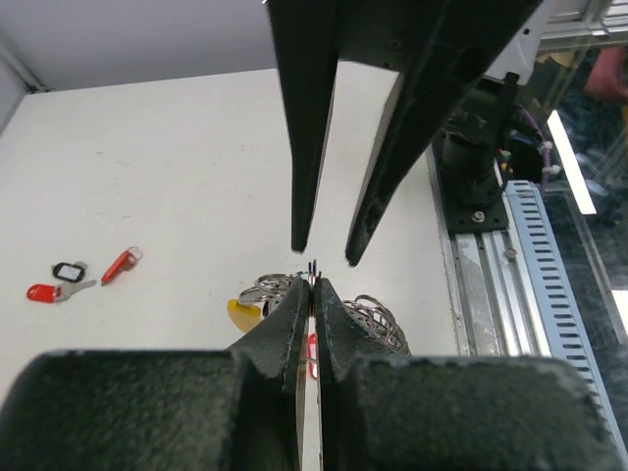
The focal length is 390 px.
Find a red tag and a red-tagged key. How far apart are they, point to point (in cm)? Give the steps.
Red tag: pixel (42, 293), depth ≈ 47.7 cm
Red-tagged key: pixel (130, 257), depth ≈ 49.0 cm
Offset across the image ≈ 11.4 cm
Depth offset = 49.0 - 47.7 = 1.3 cm
Distance = √(offset across the image² + depth offset²) = √(11.4² + 1.3²) = 11.5 cm
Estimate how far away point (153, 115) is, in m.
0.633
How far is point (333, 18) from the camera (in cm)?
9.3
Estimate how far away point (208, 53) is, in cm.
69.1
